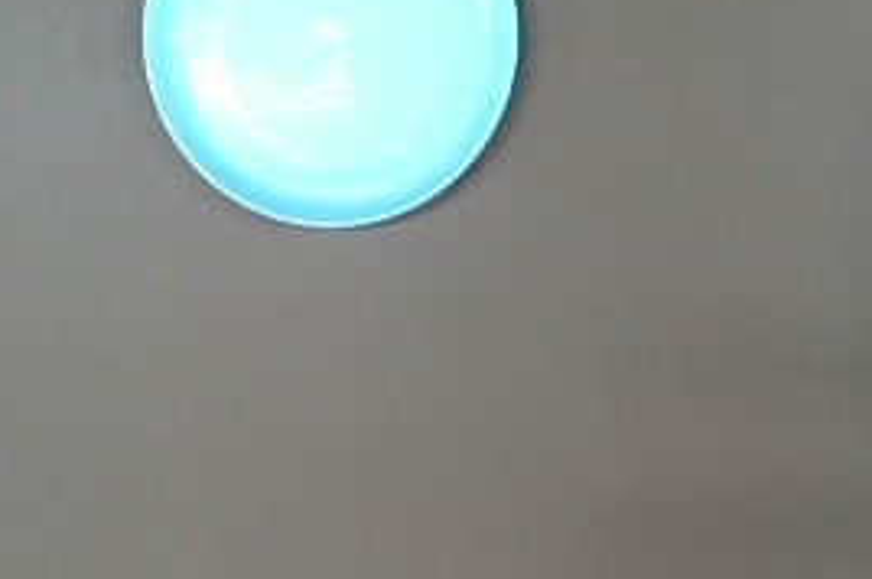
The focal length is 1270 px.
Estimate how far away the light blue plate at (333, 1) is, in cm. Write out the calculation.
Real span ≈ 18.3 cm
Edge pixels: (144, 35), (515, 35)
Span in the image = 515 - 144 = 371 px
Depth = focal length × real span / span in the image = 1270 × 18.3 / 371 = 62.6 cm
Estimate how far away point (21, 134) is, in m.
0.646
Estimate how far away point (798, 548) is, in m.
0.669
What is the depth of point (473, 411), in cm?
66.2
